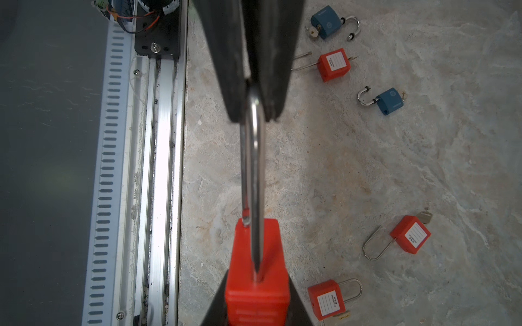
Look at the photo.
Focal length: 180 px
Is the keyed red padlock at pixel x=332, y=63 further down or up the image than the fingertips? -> up
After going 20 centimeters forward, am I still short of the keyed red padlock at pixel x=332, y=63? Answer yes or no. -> yes
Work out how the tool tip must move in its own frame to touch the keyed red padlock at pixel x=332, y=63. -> 14.8 centimeters to the right / 10.8 centimeters up / 30.8 centimeters forward
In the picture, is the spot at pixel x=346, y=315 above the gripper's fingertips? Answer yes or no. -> no
